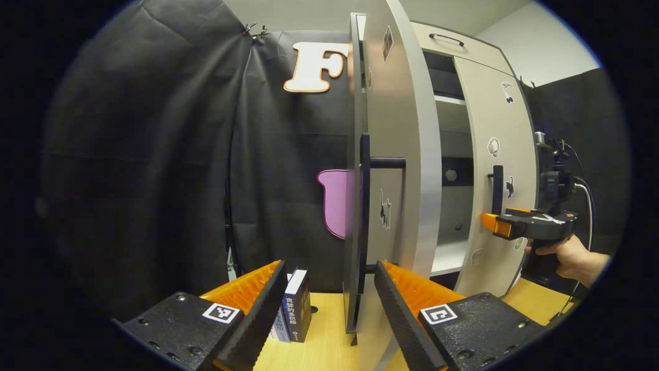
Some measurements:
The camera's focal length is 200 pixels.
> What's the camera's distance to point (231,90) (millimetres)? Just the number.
571
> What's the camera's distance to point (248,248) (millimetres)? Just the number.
630
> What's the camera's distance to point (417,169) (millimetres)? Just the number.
116
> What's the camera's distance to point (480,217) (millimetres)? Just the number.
330
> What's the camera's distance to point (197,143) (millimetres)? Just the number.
473
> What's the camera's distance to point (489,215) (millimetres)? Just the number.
299
